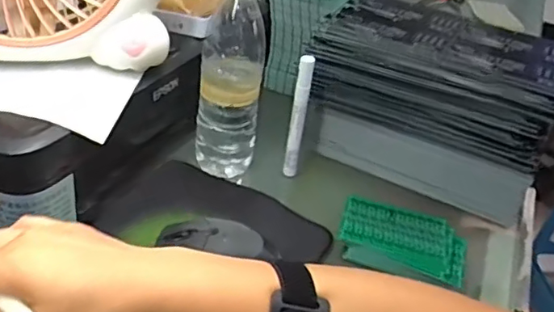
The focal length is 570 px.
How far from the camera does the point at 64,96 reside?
0.500 metres

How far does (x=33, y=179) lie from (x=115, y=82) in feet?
0.403

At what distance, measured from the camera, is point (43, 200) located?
465mm

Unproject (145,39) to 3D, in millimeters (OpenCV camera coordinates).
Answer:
(-122, -108, 521)

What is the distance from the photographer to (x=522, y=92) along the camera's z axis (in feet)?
1.745

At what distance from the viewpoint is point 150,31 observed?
525 mm

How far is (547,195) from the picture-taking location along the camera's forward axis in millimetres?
1822

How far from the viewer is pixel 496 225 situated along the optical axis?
2.028ft

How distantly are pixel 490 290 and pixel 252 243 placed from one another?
0.230 metres

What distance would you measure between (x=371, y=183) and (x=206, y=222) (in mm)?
235

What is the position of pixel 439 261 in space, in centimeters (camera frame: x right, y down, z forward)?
(14.9, 9.7, 53.3)

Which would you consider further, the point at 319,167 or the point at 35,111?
the point at 319,167

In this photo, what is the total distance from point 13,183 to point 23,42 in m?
0.129

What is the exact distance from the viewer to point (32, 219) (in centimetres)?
38.1

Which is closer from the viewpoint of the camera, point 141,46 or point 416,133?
point 141,46

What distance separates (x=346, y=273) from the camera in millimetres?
359

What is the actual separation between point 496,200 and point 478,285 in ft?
0.338

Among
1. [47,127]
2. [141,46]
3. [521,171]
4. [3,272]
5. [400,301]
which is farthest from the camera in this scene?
[521,171]

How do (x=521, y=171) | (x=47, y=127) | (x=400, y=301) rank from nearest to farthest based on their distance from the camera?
(x=400, y=301) < (x=47, y=127) < (x=521, y=171)

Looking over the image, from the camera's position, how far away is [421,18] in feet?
2.164

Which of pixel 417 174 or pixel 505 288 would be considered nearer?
pixel 505 288

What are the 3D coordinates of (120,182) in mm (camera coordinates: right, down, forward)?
(-157, 26, 564)

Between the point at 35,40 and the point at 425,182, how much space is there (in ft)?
1.398
